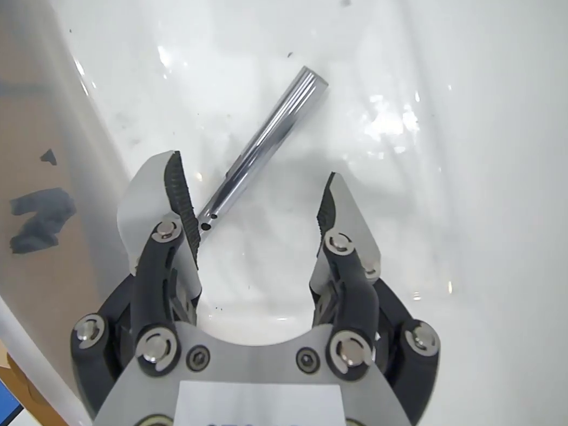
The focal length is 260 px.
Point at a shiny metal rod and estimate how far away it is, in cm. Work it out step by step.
Pixel: (275, 129)
Edges: (247, 144), (269, 160)
Apparent size = √((269 − 247)² + (160 − 144)²) = 27 px
Actual size ≈ 1.4 cm
Distance = focal length × actual size ÷ apparent size = 260 × 1.4 ÷ 27 = 13.5 cm
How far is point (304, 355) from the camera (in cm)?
6.1
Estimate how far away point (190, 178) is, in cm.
16.0
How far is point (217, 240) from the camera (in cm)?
16.9
